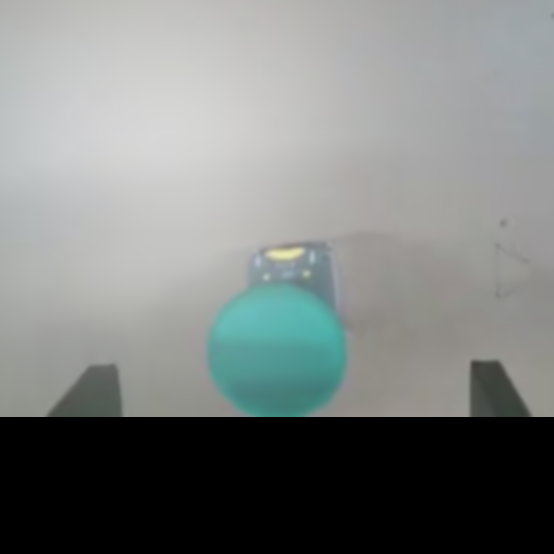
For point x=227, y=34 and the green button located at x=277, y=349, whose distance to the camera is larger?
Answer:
It's point x=227, y=34.
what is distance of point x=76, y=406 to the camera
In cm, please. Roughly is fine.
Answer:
Its depth is about 13cm.
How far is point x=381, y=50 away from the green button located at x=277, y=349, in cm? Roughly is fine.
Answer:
approx 12cm
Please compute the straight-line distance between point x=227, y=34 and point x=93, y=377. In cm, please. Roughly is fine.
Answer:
About 14cm apart.
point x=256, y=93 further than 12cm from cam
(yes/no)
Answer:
yes
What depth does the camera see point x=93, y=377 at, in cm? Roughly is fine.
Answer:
Looks like 14cm.
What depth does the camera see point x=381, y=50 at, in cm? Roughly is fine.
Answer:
22cm, roughly.
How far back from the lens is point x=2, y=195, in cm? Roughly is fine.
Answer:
Roughly 25cm.
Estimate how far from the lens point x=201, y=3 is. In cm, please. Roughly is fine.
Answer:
I'd estimate 23cm.
